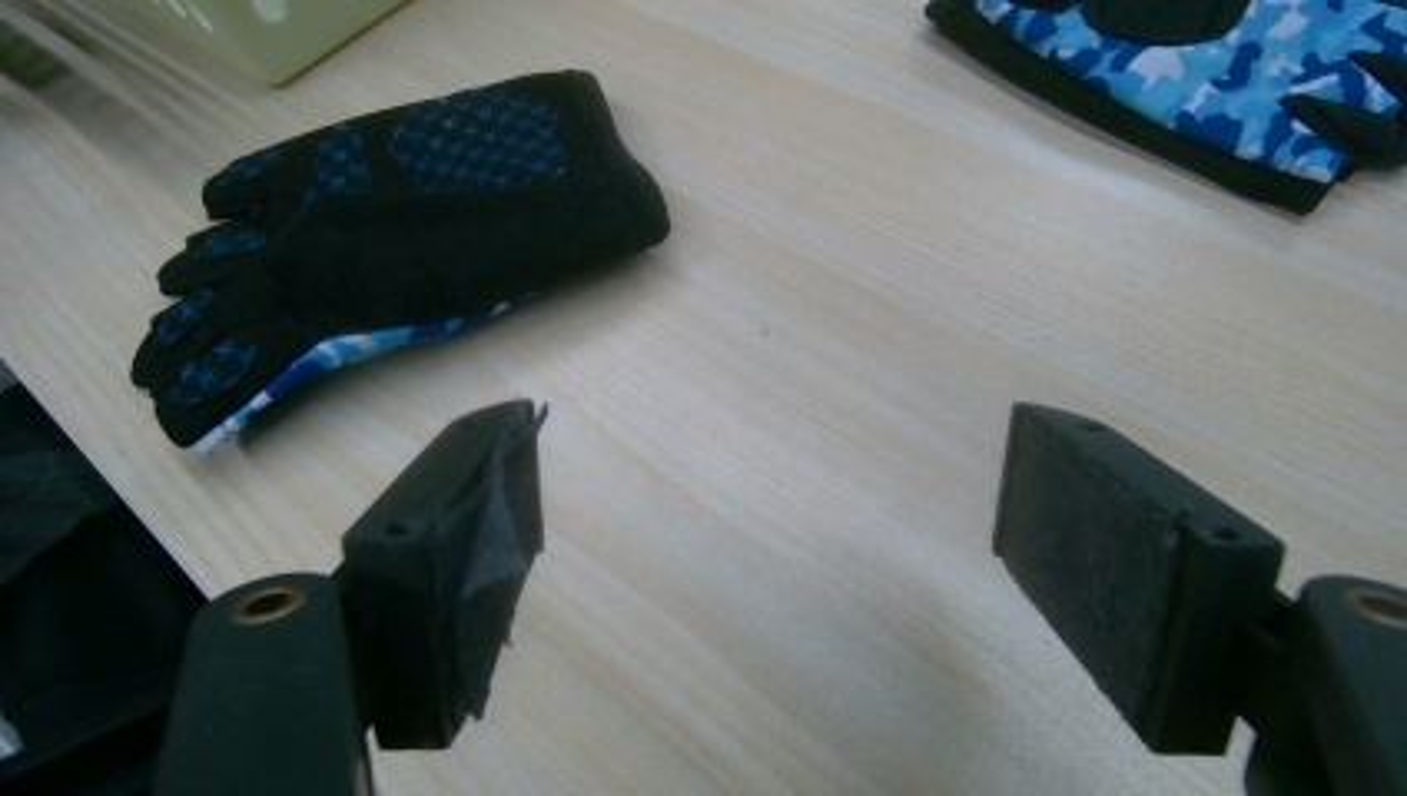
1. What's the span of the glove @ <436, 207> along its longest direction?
11.9 cm
